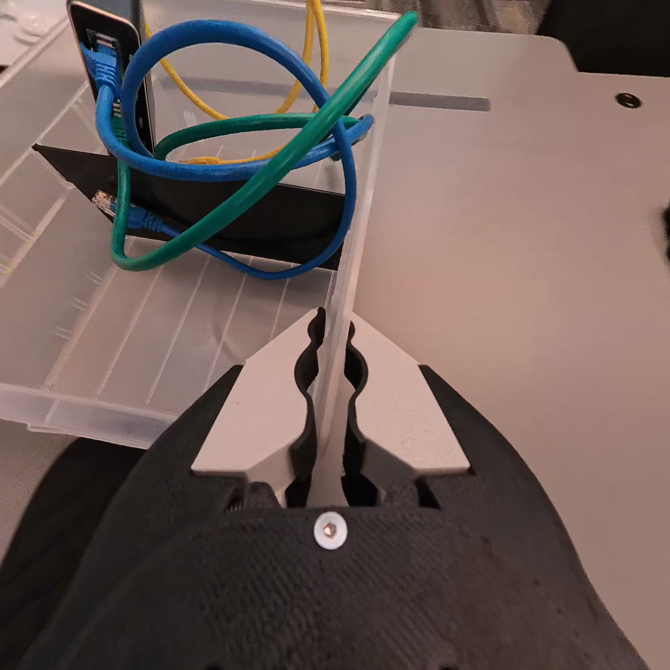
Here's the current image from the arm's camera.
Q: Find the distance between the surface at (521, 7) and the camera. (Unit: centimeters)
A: About 192.1 cm from the camera.
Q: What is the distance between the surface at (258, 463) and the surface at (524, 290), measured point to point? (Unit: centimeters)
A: About 24.9 cm apart.
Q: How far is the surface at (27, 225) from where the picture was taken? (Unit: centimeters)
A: It's 16.8 cm away.
